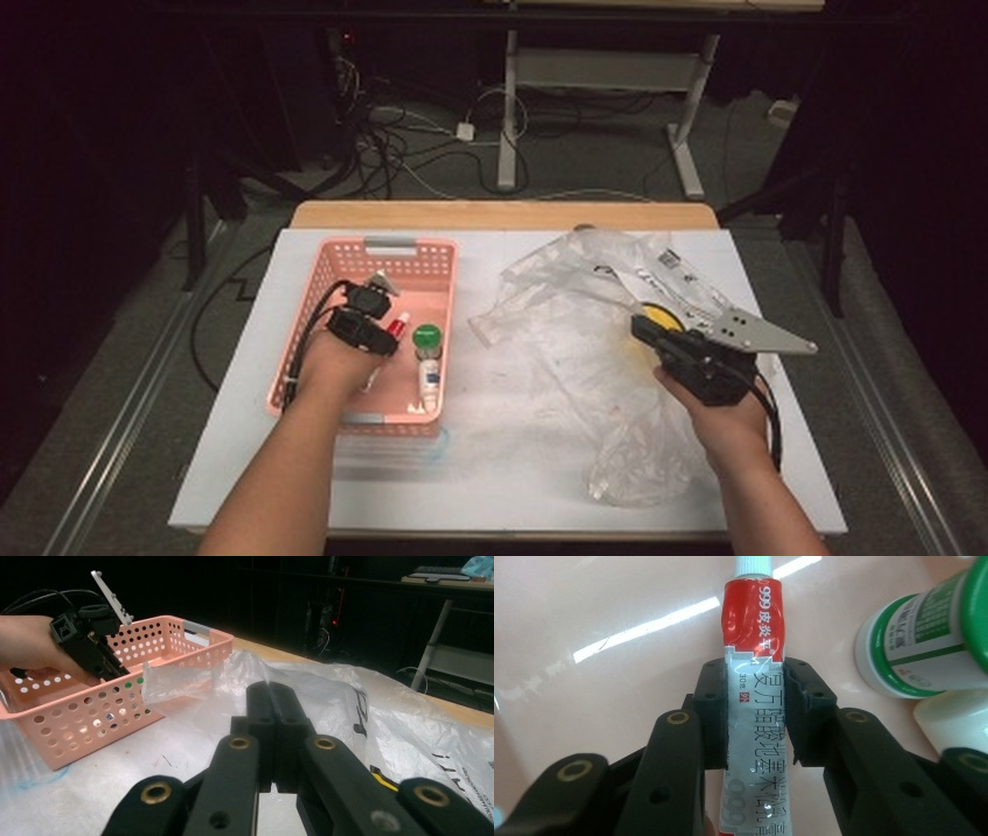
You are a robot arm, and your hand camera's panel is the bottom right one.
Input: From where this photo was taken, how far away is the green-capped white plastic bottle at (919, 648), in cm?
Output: 7.3 centimetres
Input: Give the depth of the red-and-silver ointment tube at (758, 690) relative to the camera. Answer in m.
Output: 0.092 metres
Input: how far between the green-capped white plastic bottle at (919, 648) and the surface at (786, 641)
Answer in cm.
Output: 5.0 centimetres
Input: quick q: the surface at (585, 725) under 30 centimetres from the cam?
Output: yes
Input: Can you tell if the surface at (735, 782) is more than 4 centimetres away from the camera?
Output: yes
